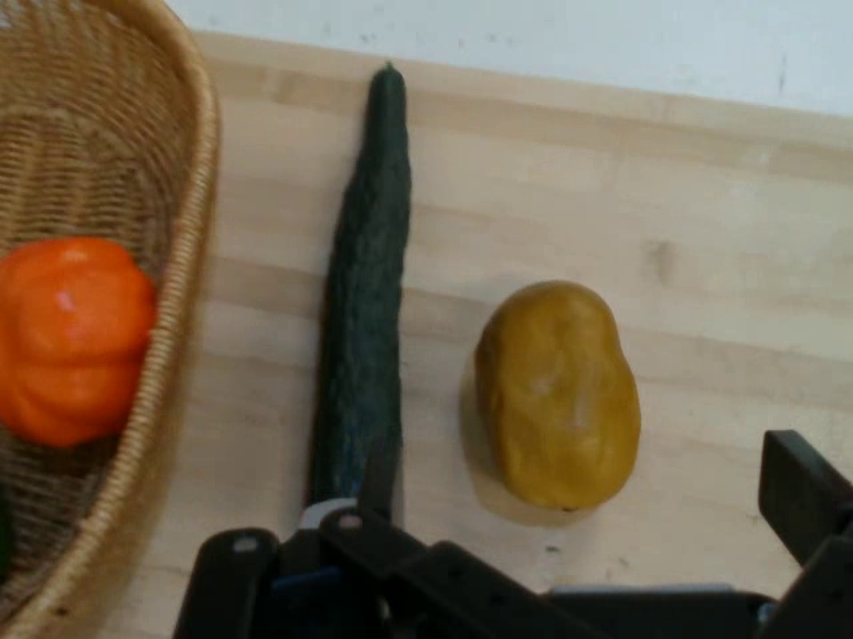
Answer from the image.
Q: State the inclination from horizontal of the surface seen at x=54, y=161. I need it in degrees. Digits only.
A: 5
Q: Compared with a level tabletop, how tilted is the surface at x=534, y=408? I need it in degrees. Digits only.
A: 12
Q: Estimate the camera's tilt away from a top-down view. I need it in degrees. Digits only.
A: 27
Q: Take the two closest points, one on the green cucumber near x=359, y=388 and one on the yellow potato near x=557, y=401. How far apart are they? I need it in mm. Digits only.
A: 30
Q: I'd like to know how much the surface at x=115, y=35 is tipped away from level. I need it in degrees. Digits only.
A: 74
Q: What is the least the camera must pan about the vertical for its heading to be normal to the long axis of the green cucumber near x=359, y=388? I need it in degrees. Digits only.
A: 88
